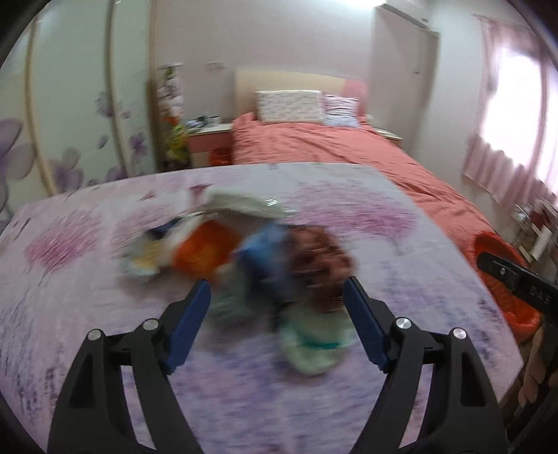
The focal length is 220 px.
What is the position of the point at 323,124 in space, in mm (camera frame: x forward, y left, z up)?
(1900, -443, 1016)

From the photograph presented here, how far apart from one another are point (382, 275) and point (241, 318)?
0.173 meters

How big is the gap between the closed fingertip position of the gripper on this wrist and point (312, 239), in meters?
0.073

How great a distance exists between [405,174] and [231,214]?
133.6 cm

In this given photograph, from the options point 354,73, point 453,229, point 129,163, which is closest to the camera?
point 453,229

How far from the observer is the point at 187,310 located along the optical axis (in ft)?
0.262

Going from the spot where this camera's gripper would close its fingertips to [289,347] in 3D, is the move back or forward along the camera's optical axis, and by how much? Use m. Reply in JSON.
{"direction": "forward", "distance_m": 0.024}

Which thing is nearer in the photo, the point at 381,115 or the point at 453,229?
the point at 453,229

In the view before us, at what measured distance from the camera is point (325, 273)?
178 millimetres

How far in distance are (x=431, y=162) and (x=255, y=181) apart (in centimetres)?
308.1

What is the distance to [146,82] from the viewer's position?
1.382 m

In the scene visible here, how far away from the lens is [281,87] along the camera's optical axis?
180.8 centimetres

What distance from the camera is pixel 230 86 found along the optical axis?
176.9cm

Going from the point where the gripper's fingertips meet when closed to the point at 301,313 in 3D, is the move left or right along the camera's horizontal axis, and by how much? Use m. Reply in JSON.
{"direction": "right", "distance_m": 0.021}

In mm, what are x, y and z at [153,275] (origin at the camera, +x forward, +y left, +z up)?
(200, 134, -50)

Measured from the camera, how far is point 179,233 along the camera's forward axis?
0.212 m

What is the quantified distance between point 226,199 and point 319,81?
7.530 ft

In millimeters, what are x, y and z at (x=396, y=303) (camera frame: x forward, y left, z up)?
(205, -134, -84)

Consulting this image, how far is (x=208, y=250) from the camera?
0.209 m

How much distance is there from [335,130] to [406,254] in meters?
1.841

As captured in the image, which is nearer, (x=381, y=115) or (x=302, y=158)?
(x=302, y=158)

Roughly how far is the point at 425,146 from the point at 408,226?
305.4cm

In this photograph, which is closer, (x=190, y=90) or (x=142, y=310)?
(x=142, y=310)

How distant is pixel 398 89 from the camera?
203.9 centimetres

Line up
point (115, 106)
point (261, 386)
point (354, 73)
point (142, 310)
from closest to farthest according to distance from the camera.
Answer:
point (261, 386) < point (142, 310) < point (115, 106) < point (354, 73)

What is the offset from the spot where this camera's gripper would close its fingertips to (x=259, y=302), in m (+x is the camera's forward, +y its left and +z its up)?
(0.062, 0.017, -0.034)

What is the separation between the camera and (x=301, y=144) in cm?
142.3
